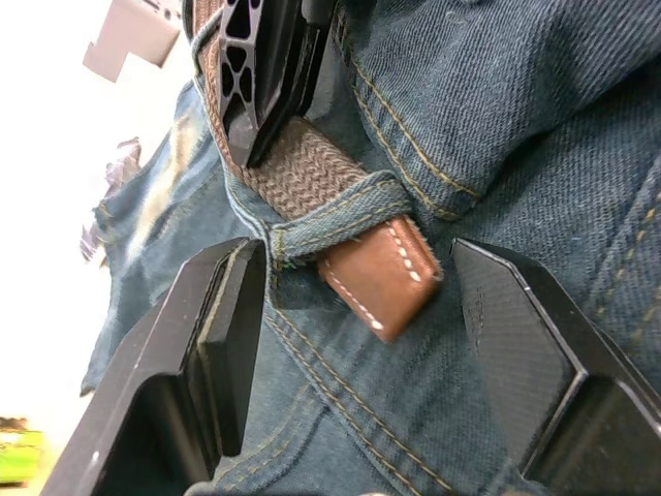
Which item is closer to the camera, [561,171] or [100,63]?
[561,171]

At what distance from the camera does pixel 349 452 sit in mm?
110

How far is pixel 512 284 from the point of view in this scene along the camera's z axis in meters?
0.084

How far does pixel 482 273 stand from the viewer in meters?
0.100

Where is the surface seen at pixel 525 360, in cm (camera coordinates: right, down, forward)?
(3.7, 2.1, 7.5)

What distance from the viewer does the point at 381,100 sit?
0.119m

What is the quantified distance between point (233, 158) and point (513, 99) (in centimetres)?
8.8

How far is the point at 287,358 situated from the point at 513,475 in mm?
85

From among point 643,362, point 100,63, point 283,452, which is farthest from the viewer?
point 100,63

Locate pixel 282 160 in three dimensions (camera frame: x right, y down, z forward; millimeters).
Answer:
(-15, -28, 134)

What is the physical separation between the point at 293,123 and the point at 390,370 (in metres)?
0.084

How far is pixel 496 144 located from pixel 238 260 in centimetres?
6.4

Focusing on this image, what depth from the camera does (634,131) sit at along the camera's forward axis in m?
0.083

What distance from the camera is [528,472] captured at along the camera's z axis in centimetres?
7.3

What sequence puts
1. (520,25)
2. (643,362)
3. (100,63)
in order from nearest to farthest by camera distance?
(643,362) < (520,25) < (100,63)

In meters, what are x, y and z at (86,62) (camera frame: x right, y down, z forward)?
(-0.424, -0.321, 0.716)

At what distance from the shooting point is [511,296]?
8.4 centimetres

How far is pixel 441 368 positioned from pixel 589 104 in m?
0.068

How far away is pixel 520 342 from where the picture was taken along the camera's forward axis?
0.254 ft

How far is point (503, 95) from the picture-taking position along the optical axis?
89mm

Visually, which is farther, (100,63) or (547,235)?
(100,63)

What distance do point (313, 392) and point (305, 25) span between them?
0.381ft
